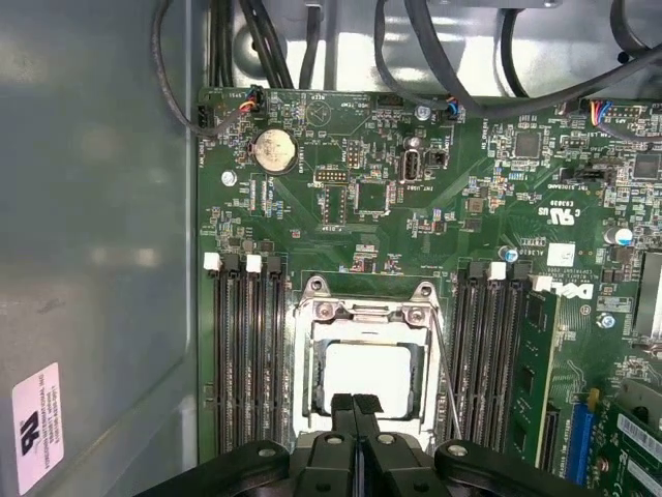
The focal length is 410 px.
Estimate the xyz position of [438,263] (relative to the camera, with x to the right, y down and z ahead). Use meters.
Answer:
(0.056, 0.005, 0.211)

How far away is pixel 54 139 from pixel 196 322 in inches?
5.11

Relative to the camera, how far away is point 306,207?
0.21m

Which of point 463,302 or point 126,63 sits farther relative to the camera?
point 463,302

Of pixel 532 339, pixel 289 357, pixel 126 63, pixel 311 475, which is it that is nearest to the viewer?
pixel 311 475

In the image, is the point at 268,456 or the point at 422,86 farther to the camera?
the point at 422,86

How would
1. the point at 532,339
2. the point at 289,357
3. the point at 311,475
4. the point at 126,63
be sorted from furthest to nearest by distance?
the point at 289,357, the point at 532,339, the point at 126,63, the point at 311,475

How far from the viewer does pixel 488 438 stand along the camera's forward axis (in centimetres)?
21.9

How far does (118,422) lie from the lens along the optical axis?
15.1 centimetres

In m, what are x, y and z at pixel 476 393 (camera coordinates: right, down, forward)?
(0.078, 0.074, 0.216)

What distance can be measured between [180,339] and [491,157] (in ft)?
0.59

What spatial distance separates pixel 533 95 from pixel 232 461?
21.5 cm

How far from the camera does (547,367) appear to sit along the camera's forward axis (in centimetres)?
18.2

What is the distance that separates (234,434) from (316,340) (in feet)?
0.24

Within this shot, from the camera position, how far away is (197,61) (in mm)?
204

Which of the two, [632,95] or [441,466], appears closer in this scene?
[441,466]

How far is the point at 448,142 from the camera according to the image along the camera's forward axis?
7.98 inches

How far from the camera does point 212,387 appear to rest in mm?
224

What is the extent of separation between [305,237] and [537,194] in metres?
0.12

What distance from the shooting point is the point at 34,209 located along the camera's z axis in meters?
0.10

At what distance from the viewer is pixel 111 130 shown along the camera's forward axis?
136 millimetres

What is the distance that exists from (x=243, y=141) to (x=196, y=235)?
55mm

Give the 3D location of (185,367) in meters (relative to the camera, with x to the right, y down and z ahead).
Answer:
(-0.075, 0.058, 0.212)
